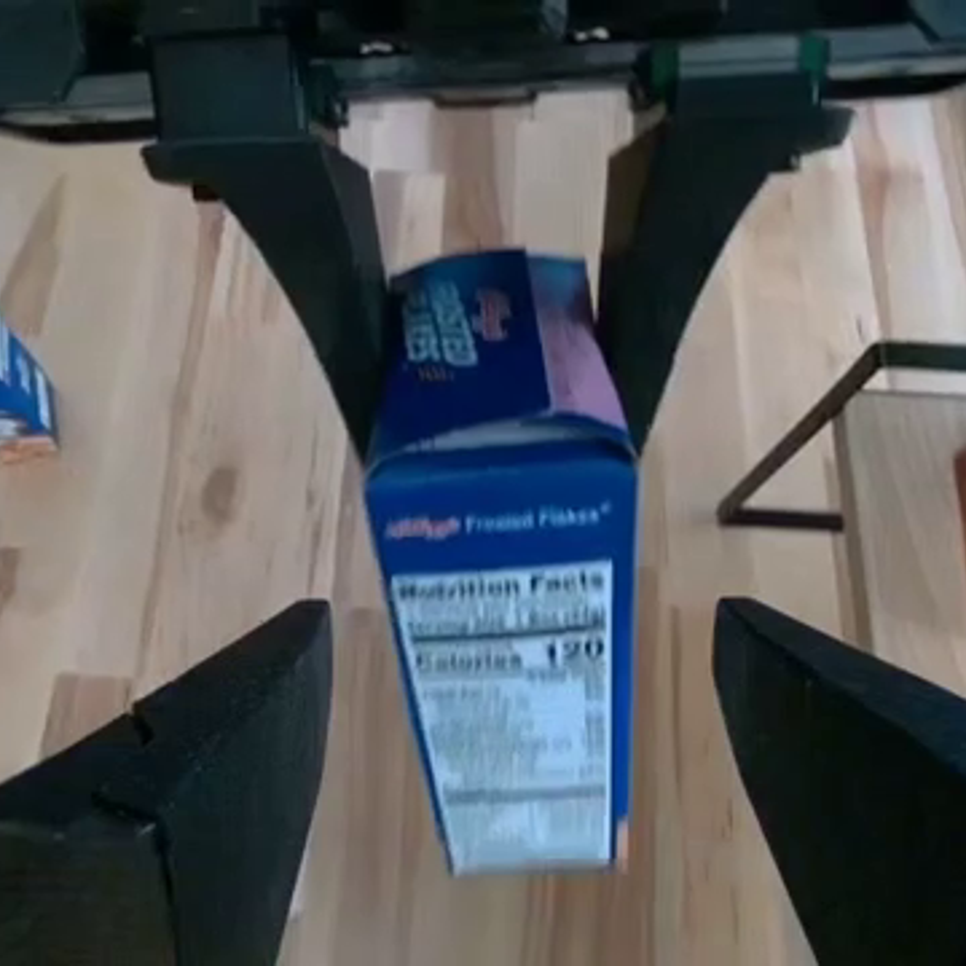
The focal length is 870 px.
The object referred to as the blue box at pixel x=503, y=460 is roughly 13.3 cm long.
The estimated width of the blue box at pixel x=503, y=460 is 4.0 cm.
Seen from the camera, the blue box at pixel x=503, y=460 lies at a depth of 13.1 cm.
